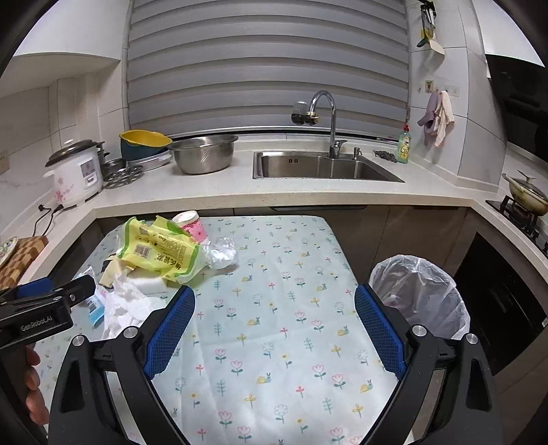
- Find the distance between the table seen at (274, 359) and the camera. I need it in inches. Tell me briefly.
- The depth is 9.9 in.
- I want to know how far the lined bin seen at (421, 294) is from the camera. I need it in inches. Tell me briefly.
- Estimated at 16.2 in.
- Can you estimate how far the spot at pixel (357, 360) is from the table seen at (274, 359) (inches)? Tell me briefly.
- Close to 4.6 in.
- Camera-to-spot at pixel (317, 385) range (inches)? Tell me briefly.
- Roughly 8.5 in from the viewpoint.
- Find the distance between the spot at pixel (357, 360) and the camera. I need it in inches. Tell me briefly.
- Depth: 9.4 in.
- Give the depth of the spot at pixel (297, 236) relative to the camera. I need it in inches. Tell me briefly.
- 19.8 in from the camera.
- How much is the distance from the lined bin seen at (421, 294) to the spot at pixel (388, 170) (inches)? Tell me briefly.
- 23.6 in or so.
